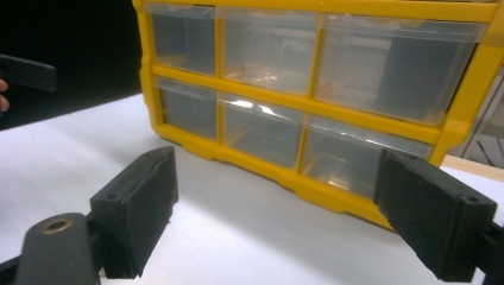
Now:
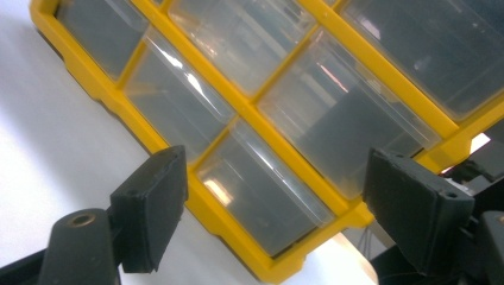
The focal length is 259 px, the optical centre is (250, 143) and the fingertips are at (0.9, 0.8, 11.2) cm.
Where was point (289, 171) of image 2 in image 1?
[369, 130]
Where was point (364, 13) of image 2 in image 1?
out of view
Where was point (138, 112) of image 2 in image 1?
[241, 152]
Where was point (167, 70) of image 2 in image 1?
[243, 113]
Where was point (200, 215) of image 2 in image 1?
[323, 203]
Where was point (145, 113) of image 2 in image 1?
[246, 150]
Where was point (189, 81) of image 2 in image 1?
[262, 111]
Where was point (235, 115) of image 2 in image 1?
[304, 114]
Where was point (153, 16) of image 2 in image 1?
[215, 84]
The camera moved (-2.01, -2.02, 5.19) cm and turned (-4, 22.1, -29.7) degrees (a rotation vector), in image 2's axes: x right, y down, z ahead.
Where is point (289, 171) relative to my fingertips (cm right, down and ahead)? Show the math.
Same point in image 1: (369, 130)
Lens distortion: small
With the camera's turn undone = (369, 130) rotated by (4, -22.1, 29.7) degrees = (262, 146)
Shift in x = 262 - 289 = -27 px
Pixels from centre = 262 - 250 = 12 px
Depth = (focal length × move right - pixels from centre × move ahead) / shift = (259 × (-2.01) - 12 × 5.19) / (-27) = (-520.59 - 62.28) / (-27) = -582.87 / (-27) = 21.6 cm
Right of the camera = (x - centre x) × depth / focal length = (289 - 250) × 21.6 / 259 = 3.3 cm
Down from the camera = (y - centre y) × depth / focal length = (171 - 143) × 21.6 / 259 = 2.3 cm
From the fingertips = (right, down, depth) - fingertips = (3.3, 2.3, 21.6) - (0.9, 0.8, 11.2) = (2.4, 1.5, 10.4) cm
Is that point where the fingertips would close? no
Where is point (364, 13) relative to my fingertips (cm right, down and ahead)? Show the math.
Same point in image 1: out of view, so can't triangulate
Depth by eye ≈ 18.2 cm
Right of the camera = (x - centre x) × depth / focal length = (364 - 250) × 18.2 / 259 = 8.0 cm
Down from the camera = (y - centre y) × depth / focal length = (13 - 143) × 18.2 / 259 = -9.1 cm
From the fingertips = (right, down, depth) - fingertips = (8.0, -9.1, 18.2) - (0.9, 0.8, 11.2) = (7.1, -9.9, 7.0) cm
Is that point where the fingertips would close? no
